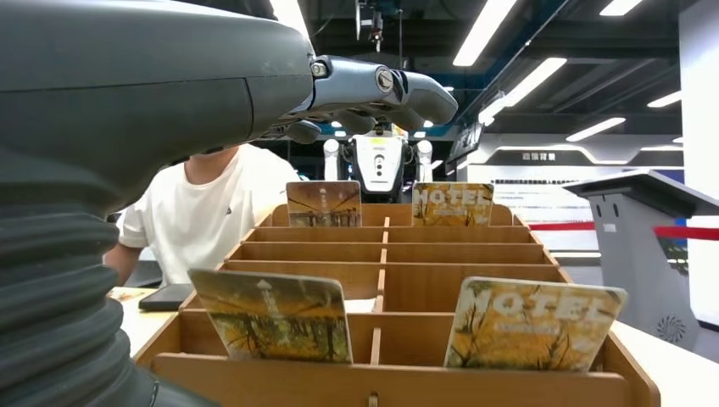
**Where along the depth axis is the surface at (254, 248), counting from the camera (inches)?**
Roughly 10.3 in

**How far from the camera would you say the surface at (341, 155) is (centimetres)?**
Roughly 230.3 cm

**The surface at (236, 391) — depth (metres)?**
Roughly 0.155 m

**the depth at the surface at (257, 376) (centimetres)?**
Roughly 15.3 cm

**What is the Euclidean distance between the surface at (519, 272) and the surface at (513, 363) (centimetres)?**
Roughly 8.6 cm

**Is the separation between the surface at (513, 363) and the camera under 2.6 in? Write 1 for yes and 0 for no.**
0

